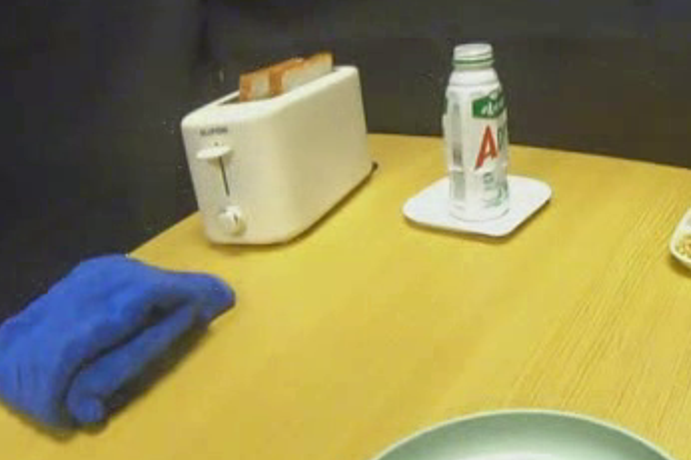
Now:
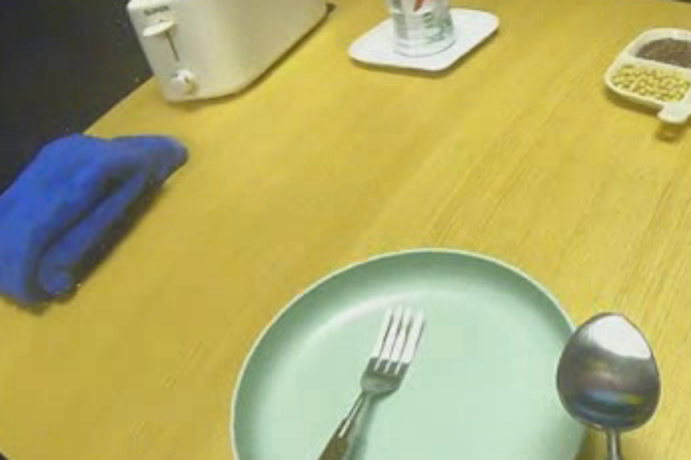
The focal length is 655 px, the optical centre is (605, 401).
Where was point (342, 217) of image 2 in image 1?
[417, 373]
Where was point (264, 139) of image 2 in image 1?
[319, 291]
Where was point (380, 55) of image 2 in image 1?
[436, 216]
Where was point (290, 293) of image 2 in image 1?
[366, 447]
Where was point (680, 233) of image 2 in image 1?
out of view
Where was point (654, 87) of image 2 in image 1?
out of view
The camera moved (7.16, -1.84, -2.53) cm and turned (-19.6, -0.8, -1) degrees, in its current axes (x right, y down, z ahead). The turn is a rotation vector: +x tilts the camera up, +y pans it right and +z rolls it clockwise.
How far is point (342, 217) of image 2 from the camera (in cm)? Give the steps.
Match in image 1: (417, 373)
Lens distortion: too large to triangulate
Estimated depth ≈ 44.7 cm
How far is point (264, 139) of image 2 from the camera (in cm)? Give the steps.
Match in image 1: (319, 291)
Lens distortion: too large to triangulate
Estimated depth ≈ 50.5 cm
